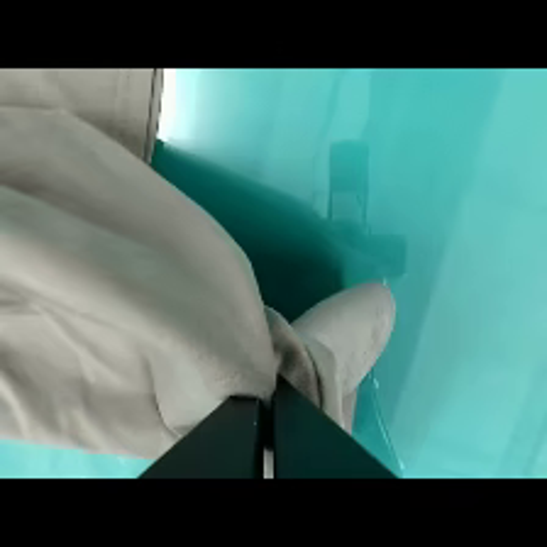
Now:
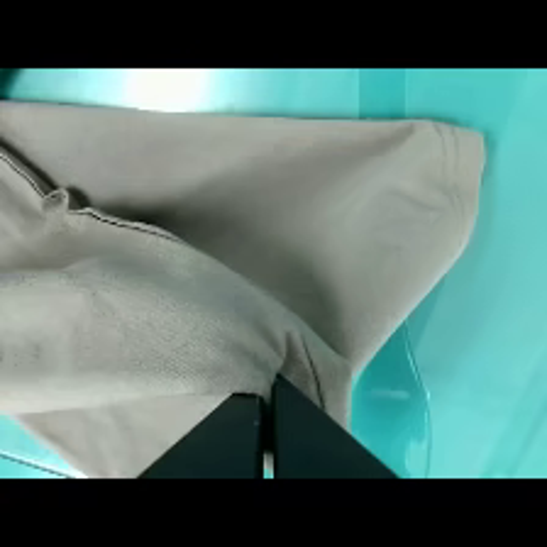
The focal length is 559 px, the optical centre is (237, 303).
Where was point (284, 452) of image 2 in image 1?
on the gripper
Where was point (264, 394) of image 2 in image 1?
on the gripper
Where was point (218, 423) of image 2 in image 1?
on the gripper
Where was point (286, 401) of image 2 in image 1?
on the gripper
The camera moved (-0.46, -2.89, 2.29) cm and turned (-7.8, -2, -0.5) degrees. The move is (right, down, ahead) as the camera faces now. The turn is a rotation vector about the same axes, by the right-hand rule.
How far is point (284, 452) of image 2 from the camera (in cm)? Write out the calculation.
Match in image 1: it moves with the camera, so can't triangulate
Depth by eye ≈ 11.7 cm
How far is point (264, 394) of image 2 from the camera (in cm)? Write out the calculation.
Match in image 1: it moves with the camera, so can't triangulate
Depth by eye ≈ 15.0 cm
